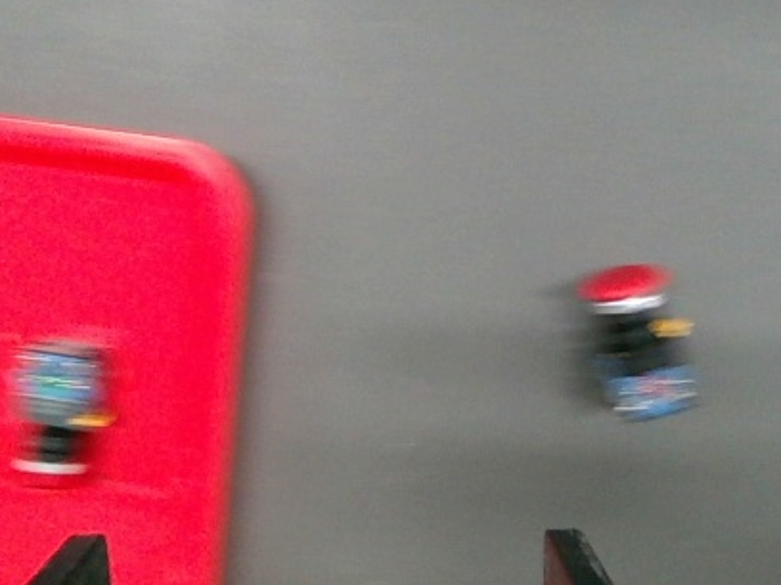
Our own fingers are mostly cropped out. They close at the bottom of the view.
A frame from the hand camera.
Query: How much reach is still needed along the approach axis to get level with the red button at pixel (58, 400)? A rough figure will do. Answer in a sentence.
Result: Counting only the direction the gripper points, the red button at pixel (58, 400) is ahead of the jaw tips by 220 millimeters.
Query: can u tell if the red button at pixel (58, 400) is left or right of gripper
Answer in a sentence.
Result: Horizontally, the red button at pixel (58, 400) is offset from the gripper to the left.
